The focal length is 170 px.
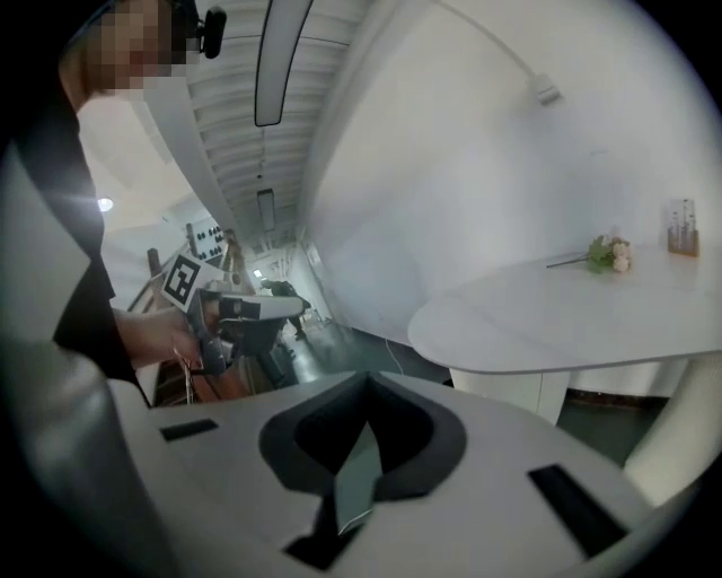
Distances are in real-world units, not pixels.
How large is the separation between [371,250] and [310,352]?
209.5 centimetres

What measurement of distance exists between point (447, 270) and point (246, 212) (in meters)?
2.91

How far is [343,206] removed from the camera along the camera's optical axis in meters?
1.54

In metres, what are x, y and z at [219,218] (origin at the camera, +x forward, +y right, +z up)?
(1.760, -1.953, 0.917)

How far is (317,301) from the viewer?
4126mm

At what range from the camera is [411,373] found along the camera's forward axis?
4.309 feet

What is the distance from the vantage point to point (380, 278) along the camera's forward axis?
5.037 ft

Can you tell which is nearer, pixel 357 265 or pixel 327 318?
pixel 357 265

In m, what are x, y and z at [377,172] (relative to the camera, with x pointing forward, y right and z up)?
(1.014, 0.073, 0.772)

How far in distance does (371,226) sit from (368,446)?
1608mm

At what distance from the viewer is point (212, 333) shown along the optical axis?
18.3 cm

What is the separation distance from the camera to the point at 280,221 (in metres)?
3.00

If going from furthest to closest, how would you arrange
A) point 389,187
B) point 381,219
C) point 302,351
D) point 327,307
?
point 327,307 > point 302,351 > point 381,219 > point 389,187

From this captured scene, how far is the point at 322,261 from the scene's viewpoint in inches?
112.87

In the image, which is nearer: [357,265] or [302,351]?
[357,265]

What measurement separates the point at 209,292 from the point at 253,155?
2040 mm

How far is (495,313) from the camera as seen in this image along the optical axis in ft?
1.19
